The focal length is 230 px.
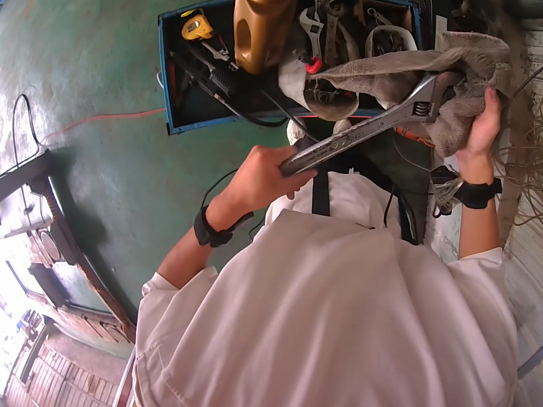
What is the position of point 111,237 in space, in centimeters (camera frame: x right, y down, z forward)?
(-138.4, 27.6, 165.7)

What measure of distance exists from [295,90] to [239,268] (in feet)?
1.345

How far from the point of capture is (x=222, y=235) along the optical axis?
0.316 m

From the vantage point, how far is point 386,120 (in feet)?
0.753

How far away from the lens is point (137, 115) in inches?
47.33

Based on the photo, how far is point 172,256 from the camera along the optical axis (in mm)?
317

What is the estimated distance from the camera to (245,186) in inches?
11.27

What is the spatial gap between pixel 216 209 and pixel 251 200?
0.049 m

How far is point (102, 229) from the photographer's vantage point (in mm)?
1630

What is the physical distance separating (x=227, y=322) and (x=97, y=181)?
5.880ft

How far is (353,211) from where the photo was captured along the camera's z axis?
38.7cm

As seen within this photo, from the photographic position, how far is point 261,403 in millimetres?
132

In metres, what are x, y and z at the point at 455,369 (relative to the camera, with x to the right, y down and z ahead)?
(0.180, 0.165, 0.131)

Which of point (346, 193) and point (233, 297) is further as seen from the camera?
point (346, 193)

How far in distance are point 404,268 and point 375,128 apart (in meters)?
0.226

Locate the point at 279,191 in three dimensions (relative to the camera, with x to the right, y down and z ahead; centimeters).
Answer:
(1.0, -1.5, 29.9)

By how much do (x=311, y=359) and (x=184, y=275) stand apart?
8.43 inches

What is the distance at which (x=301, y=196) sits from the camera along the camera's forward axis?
0.452 m

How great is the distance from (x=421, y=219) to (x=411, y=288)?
1485mm
